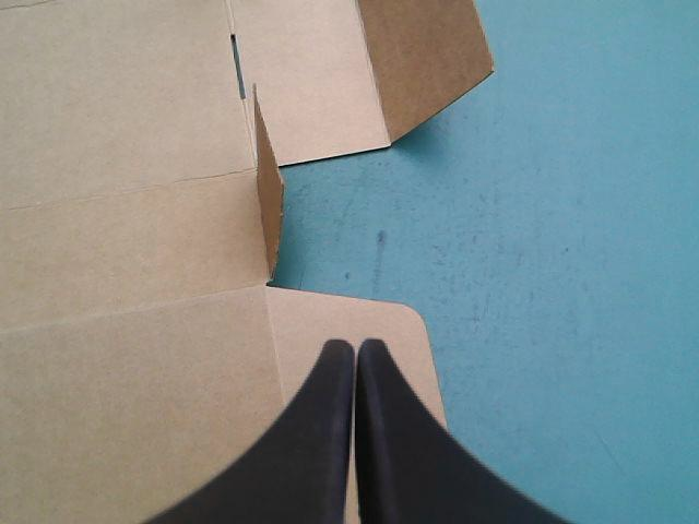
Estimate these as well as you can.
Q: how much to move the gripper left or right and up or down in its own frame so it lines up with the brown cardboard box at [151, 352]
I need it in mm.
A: left by 134 millimeters and down by 128 millimeters
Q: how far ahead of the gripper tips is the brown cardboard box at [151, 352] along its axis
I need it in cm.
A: ~21 centimeters
